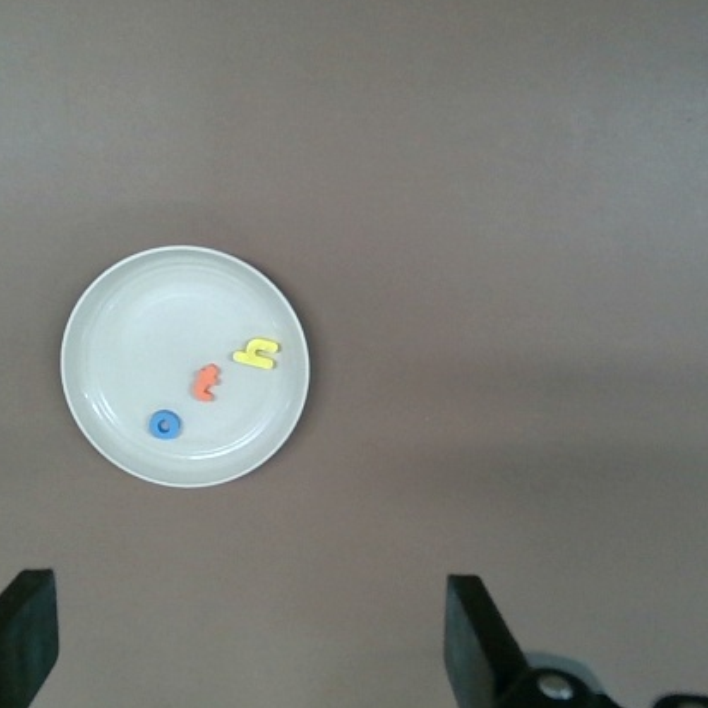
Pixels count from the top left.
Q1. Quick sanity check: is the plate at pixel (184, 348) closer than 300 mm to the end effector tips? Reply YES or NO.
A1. NO

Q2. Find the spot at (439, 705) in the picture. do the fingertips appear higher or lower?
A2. higher

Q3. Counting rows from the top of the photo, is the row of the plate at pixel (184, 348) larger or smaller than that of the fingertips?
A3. smaller

